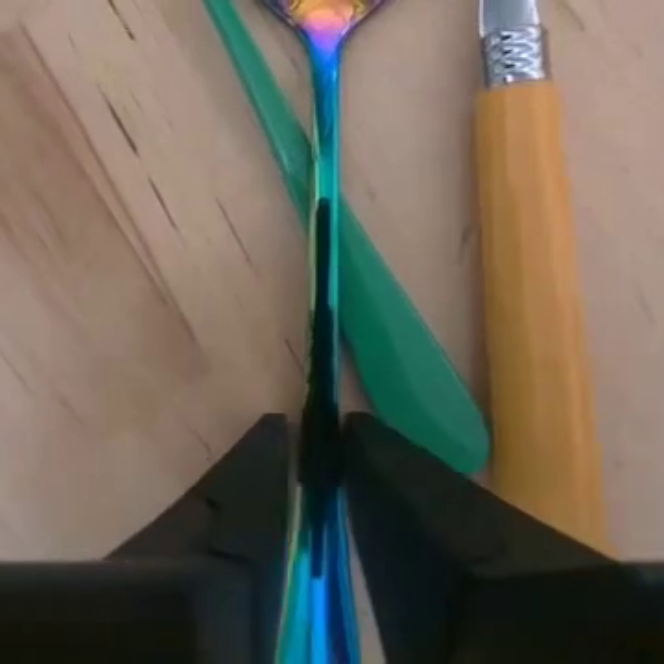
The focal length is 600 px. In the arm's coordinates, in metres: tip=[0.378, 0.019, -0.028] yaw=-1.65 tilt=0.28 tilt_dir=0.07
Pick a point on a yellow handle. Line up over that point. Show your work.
Yellow handle: pixel (537, 294)
Spot straight below the gripper: (324, 437)
Offset right in the picture ≈ 0.029 m
Offset up in the picture ≈ 0.026 m
Picture right, in the arm's axes = (cos(yaw), sin(yaw)) = (cos(-1.65), sin(-1.65)) = (-0.079, -0.997)
Picture up, in the arm's axes = (-sin(yaw), cos(yaw)) = (0.997, -0.079)
Move = offset right × picture right + offset up × picture up = 0.029 × (-0.079, -0.997) + 0.026 × (0.997, -0.079) = (0.024, -0.031) m
Target = tip + move = (0.378, 0.019) + (0.024, -0.031) = (0.402, -0.012) m
Length of the move = √(0.024² + (-0.031)²) = 0.039 m
Already lined up (within 0.02 m)? 0.039 ≥ 0.02, so no
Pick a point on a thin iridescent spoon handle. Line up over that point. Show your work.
Thin iridescent spoon handle: pixel (318, 277)
Spot straight below the gripper: (324, 437)
Offset right in the picture ≈ -0.002 m
Offset up in the picture ≈ 0.029 m
Picture right, in the arm's axes = (cos(yaw), sin(yaw)) = (cos(-1.65), sin(-1.65)) = (-0.079, -0.997)
Picture up, in the arm's axes = (-sin(yaw), cos(yaw)) = (0.997, -0.079)
Move = offset right × picture right + offset up × picture up = -0.002 × (-0.079, -0.997) + 0.029 × (0.997, -0.079) = (0.029, 0.000) m
Target = tip + move = (0.378, 0.019) + (0.029, 0.000) = (0.407, 0.019) m
Length of the move = √(0.029² + 0.000²) = 0.029 m
Already lined up (within 0.02 m)? 0.029 ≥ 0.02, so no
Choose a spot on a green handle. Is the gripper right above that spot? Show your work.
Green handle: pixel (393, 351)
Spot straight below the gripper: (324, 437)
Offset right in the picture ≈ 0.010 m
Offset up in the picture ≈ 0.018 m
Picture right, in the arm's axes = (cos(yaw), sin(yaw)) = (cos(-1.65), sin(-1.65)) = (-0.079, -0.997)
Picture up, in the arm's axes = (-sin(yaw), cos(yaw)) = (0.997, -0.079)
Move = offset right × picture right + offset up × picture up = 0.010 × (-0.079, -0.997) + 0.018 × (0.997, -0.079) = (0.017, -0.011) m
Target = tip + move = (0.378, 0.019) + (0.017, -0.011) = (0.395, 0.008) m
Length of the move = √(0.017² + (-0.011)²) = 0.02025 m
Lined up (within 0.02 m)? 0.02025 ≥ 0.02, so no
